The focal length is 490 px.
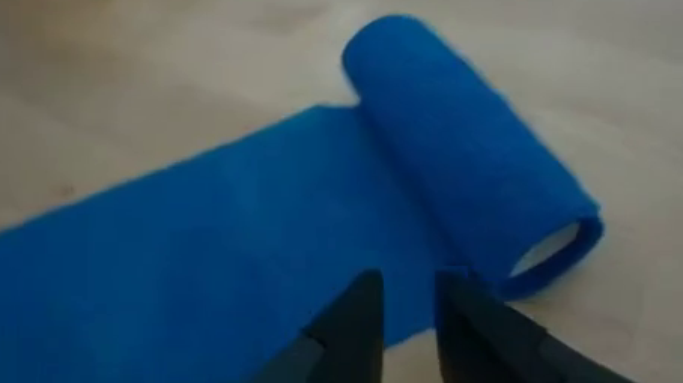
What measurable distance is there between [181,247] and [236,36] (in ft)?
0.402

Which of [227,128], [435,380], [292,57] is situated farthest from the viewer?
[292,57]

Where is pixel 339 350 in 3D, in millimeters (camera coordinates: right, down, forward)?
(0, 22, 65)

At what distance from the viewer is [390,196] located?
0.563 feet

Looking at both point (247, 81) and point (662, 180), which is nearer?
point (662, 180)

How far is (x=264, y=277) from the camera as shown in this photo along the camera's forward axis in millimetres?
161

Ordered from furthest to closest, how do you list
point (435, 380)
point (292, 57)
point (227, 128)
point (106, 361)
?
point (292, 57)
point (227, 128)
point (106, 361)
point (435, 380)

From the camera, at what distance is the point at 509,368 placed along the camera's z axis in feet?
0.201

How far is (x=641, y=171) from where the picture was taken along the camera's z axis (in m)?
0.159

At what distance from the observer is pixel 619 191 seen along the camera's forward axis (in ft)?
0.513

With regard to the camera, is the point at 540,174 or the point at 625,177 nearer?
the point at 540,174

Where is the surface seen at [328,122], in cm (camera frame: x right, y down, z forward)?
(-0.5, -2.8, 19.9)

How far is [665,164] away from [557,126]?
3.8 centimetres

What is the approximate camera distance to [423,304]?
0.478ft

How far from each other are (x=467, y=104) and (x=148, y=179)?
128 mm

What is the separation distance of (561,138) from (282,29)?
0.477ft

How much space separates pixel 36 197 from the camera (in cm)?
20.5

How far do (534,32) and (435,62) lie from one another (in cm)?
7.5

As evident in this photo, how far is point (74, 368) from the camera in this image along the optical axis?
154 mm

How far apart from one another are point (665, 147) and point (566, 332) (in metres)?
0.080

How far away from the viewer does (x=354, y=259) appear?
0.522 ft

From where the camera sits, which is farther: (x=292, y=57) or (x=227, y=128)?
(x=292, y=57)

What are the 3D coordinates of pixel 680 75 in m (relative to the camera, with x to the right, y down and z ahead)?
(0.131, -0.045, 0.181)
